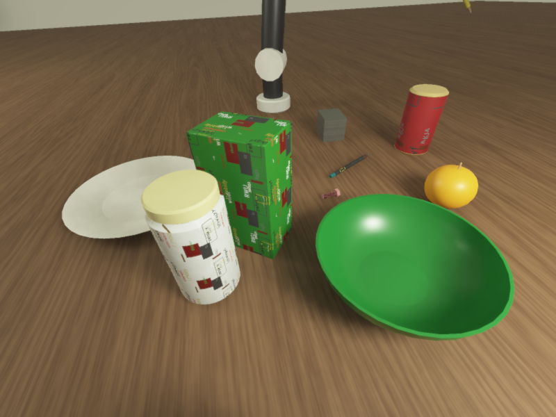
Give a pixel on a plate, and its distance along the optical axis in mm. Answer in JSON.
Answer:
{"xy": [117, 197], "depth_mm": 454}

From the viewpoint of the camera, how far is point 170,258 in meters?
0.24

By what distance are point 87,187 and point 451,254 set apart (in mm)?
575

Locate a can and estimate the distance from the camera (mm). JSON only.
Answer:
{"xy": [420, 118], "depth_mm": 483}

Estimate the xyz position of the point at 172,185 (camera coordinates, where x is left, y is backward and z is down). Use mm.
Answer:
(95, -234, -20)

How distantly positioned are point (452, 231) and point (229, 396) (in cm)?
30.4

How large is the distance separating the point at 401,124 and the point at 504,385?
444mm

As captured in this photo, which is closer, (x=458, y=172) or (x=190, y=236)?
(x=190, y=236)

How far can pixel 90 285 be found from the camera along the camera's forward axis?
32.2 cm

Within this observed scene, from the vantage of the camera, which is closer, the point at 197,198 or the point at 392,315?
the point at 197,198

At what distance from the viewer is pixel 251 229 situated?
0.32 meters

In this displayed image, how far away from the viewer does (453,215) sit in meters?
0.31

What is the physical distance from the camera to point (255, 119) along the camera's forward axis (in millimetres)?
288

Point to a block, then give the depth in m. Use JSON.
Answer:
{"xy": [331, 124], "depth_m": 0.571}

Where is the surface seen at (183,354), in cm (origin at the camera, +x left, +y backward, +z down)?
(9.4, -25.6, 14.5)

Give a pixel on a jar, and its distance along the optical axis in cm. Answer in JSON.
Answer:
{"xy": [193, 233], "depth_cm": 22.1}

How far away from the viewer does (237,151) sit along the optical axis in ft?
0.83

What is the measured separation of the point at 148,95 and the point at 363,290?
38.81 inches

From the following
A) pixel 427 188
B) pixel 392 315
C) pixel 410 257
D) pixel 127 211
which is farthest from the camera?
pixel 127 211

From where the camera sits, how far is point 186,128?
68.6 cm

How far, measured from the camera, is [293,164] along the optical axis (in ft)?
1.73
